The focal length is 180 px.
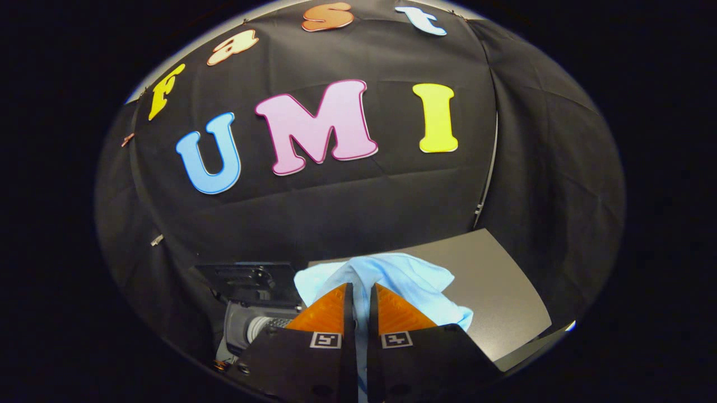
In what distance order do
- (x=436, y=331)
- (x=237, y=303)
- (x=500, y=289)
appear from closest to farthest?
(x=436, y=331)
(x=500, y=289)
(x=237, y=303)

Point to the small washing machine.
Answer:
(252, 327)

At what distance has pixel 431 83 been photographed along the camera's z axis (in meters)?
0.47

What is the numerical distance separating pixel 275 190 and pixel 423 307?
61.9 centimetres

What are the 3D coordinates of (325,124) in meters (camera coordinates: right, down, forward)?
(-0.122, -0.309, 0.516)

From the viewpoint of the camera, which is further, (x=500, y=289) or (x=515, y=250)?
(x=515, y=250)

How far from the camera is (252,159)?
524 millimetres

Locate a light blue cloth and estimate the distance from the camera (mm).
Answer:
[392, 280], 143 mm

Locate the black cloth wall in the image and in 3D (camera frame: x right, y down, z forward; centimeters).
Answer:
[336,212], at (-10.4, 1.5, 68.2)

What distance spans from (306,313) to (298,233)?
656 millimetres

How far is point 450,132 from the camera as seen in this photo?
0.58 metres

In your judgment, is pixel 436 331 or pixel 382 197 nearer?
pixel 436 331

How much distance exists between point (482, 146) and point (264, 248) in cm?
108.0

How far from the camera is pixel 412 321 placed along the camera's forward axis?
0.08 metres

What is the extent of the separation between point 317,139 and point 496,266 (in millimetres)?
608

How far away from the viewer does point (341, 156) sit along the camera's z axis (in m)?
0.58

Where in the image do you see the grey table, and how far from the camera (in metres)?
(504, 280), 0.217 metres

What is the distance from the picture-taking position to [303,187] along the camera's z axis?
2.001ft

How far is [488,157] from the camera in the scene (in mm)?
653

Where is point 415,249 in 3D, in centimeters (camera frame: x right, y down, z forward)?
(9.6, 8.6, 32.7)

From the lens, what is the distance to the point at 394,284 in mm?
141
